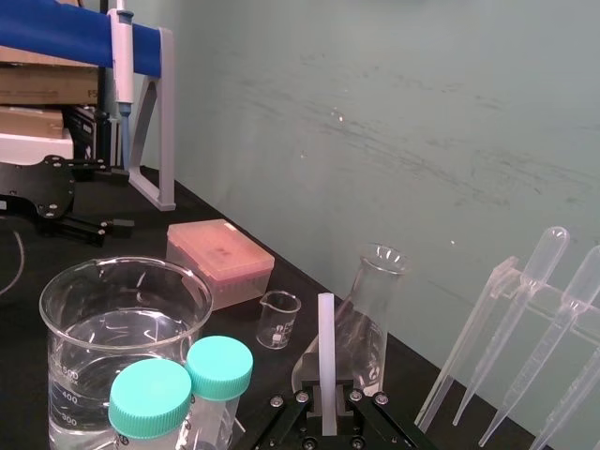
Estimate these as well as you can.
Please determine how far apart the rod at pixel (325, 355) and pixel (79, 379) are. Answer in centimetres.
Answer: 13.6 cm
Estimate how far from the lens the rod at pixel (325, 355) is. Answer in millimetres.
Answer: 154 mm
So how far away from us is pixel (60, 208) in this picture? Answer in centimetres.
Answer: 32.3 cm
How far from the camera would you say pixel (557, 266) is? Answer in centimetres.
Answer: 55.6 cm
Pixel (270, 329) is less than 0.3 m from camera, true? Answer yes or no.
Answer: no
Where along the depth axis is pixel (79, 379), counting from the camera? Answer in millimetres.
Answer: 193 mm
